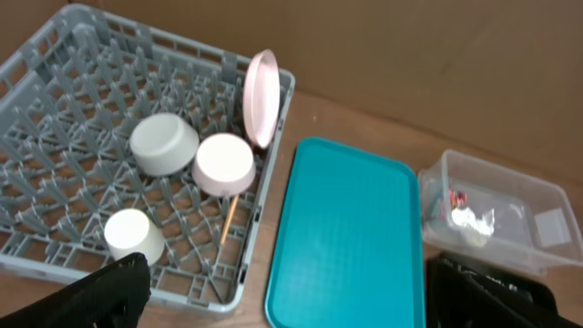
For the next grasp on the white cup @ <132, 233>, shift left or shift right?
Left, as far as I can tell.
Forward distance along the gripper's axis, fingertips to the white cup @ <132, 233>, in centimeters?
Roughly 24.7 centimeters ahead of the tips.
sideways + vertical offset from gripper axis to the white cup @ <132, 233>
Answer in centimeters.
It's 21.7 centimeters left and 18.8 centimeters down in the gripper's frame.
